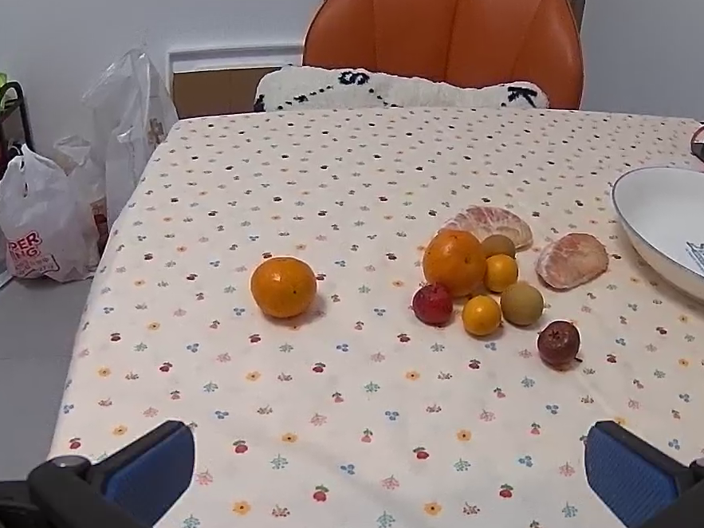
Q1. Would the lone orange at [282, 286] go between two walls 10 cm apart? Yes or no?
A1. Yes.

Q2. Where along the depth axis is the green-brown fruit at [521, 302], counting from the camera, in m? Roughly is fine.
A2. Approximately 0.36 m.

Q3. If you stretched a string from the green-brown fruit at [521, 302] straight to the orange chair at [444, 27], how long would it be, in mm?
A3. 766 mm or so.

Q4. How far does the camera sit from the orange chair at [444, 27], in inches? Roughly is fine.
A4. I'd say 38 in.

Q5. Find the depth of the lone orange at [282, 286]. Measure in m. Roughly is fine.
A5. Roughly 0.34 m from the viewpoint.

